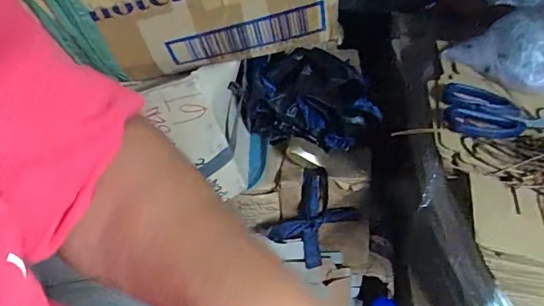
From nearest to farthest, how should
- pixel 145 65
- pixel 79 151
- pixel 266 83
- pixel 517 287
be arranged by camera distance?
pixel 79 151
pixel 517 287
pixel 145 65
pixel 266 83

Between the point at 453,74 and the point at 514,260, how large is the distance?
9.85 inches

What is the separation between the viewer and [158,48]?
447 millimetres

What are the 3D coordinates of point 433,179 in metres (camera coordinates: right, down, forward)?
(0.152, 0.025, 0.427)

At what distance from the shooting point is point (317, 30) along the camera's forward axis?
0.455 metres

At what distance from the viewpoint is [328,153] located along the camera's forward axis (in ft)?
1.882

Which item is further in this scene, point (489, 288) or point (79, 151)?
point (489, 288)

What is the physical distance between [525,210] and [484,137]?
89mm

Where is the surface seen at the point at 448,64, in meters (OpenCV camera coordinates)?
(0.215, -0.108, 0.552)

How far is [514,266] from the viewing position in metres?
0.347

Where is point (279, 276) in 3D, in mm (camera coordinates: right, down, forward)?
(4, 57, 208)

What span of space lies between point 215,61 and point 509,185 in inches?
12.05

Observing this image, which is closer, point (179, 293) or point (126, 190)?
point (179, 293)

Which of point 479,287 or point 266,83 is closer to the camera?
point 479,287

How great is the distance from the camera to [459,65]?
0.539 meters

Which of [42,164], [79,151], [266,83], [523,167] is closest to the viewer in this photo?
[42,164]

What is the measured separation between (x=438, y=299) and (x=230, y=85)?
367 millimetres

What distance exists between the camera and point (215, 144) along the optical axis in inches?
18.72

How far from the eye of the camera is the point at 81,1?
38.6 centimetres

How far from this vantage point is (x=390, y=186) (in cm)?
61.3

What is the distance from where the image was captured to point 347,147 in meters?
0.567

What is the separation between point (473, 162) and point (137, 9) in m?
0.335

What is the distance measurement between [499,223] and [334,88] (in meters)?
0.232
